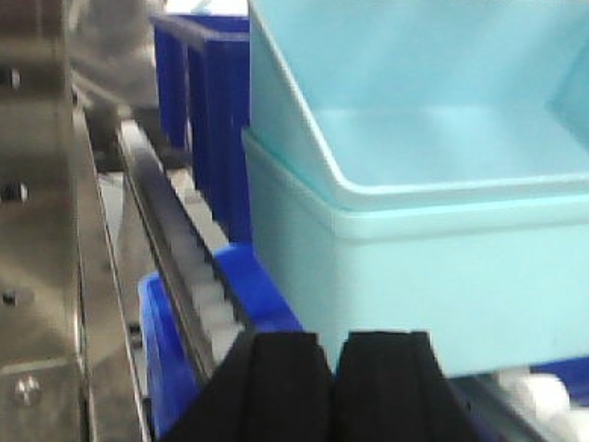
Question: What's the as-the-crow-flies distance from the bins @ column 533, row 200 to the surface at column 294, row 356?
A. 84 centimeters B. 50 centimeters C. 30 centimeters D. 141 centimeters
Answer: C

Question: Find which of the surface at column 294, row 356 and the bins @ column 533, row 200 lies farther from the camera.
A. the surface at column 294, row 356 B. the bins @ column 533, row 200
Answer: B

Question: Estimate the distance that separates the surface at column 347, row 256 and the surface at column 347, row 146.
A. 20 centimeters B. 11 centimeters
Answer: A

Question: I want to know how far the surface at column 215, row 130 is from the camera.
A. 57 centimeters B. 104 centimeters
Answer: A

Question: 43 centimeters: is the surface at column 347, row 146 farther than that from the camera?
A. Yes B. No
Answer: A

Question: What depth does the camera see the surface at column 557, row 123 at?
A. 61 centimeters B. 40 centimeters
Answer: A

Question: Can you tell how far the surface at column 497, row 53 is from the camera?
A. 238 centimeters B. 119 centimeters C. 476 centimeters D. 60 centimeters
Answer: D

Question: Looking at this photo, is the surface at column 62, row 67 farther from the camera than the surface at column 347, row 256?
A. No B. Yes
Answer: A

